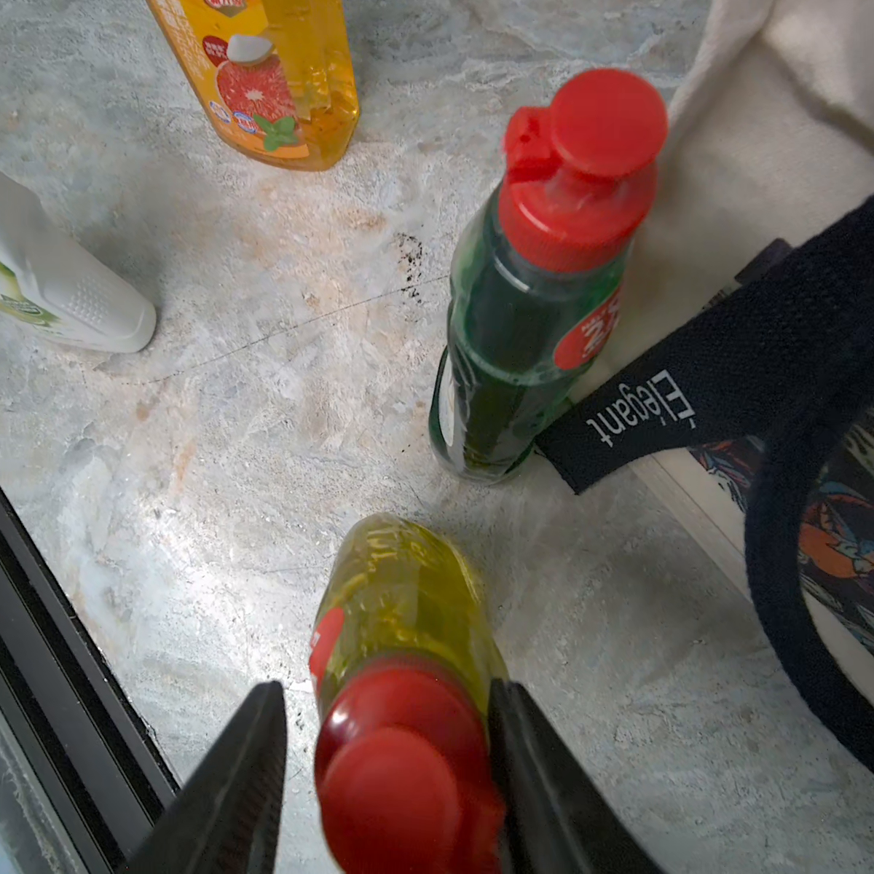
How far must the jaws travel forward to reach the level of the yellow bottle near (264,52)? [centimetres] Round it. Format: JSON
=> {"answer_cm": 23}
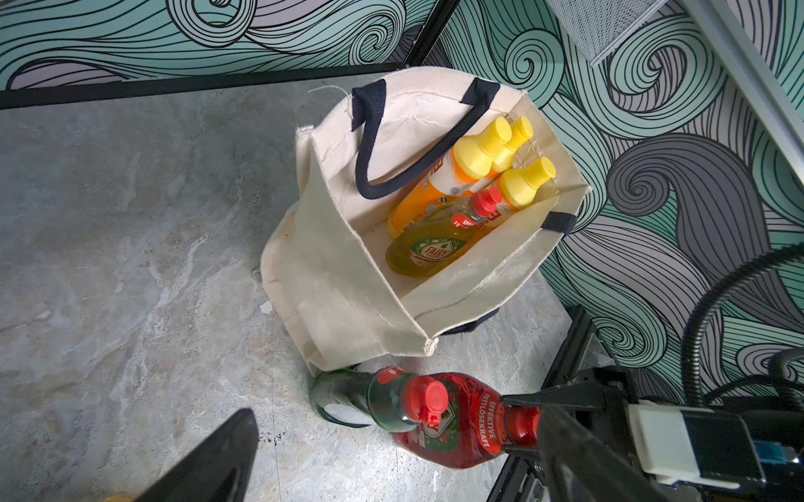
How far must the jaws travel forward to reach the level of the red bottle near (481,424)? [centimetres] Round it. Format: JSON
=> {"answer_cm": 11}
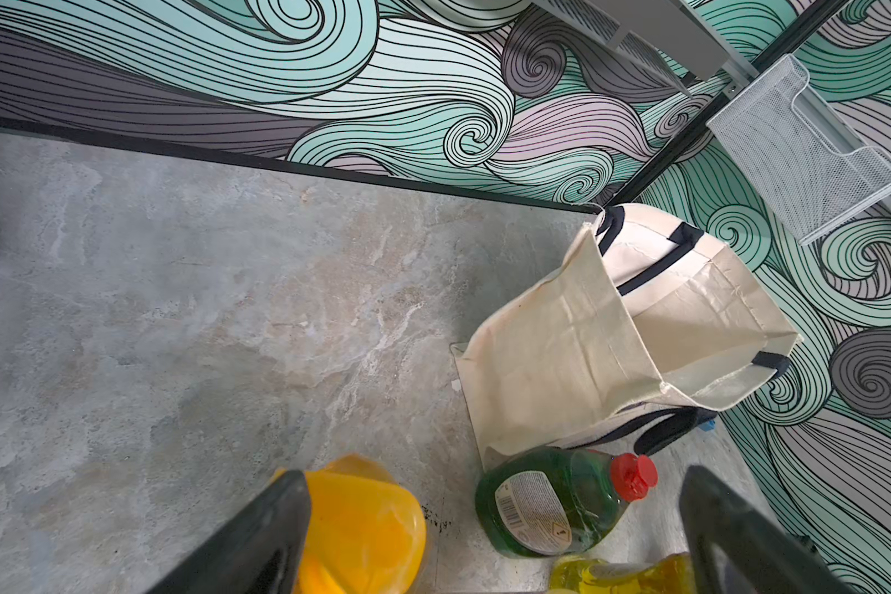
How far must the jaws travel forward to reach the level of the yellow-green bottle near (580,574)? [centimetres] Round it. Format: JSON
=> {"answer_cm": 14}
